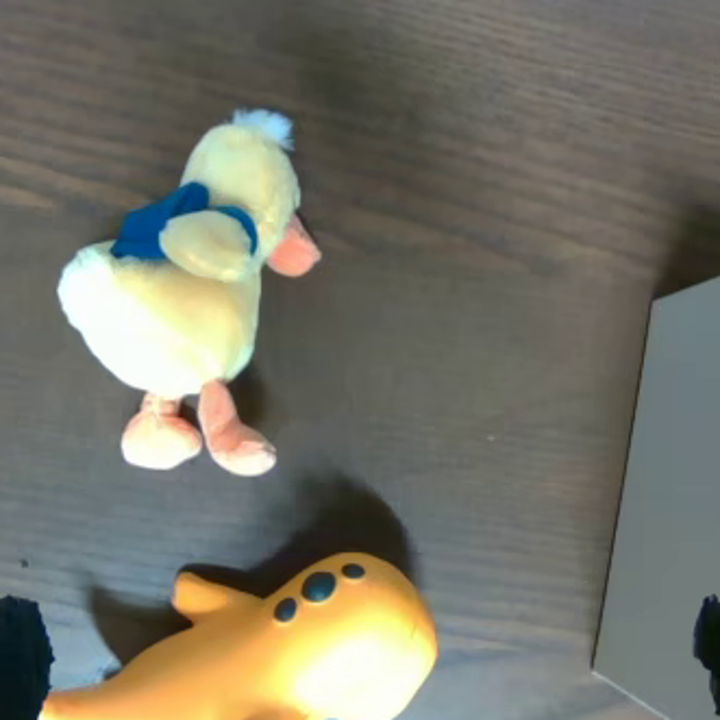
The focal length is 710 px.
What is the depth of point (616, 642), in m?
0.323
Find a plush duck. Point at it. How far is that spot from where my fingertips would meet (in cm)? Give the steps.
Where the fingertips would meet: at (363, 639), depth ≈ 9.5 cm
Plush duck: at (159, 286), depth ≈ 26.1 cm
Forward = object depth − fingertip depth = 26.1 − 9.5 = 16.6 cm
Right of the fingertips ≈ -7.7 cm
Down from the fingertips ≈ -7.2 cm
Straight-line distance = √(forward² + right² + down²) = √(16.6² + (-7.7)² + (-7.2)²) = 19.7 cm
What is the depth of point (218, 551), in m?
0.314
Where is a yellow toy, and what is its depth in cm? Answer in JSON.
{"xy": [301, 658], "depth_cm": 25.7}
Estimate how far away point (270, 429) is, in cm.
32.3
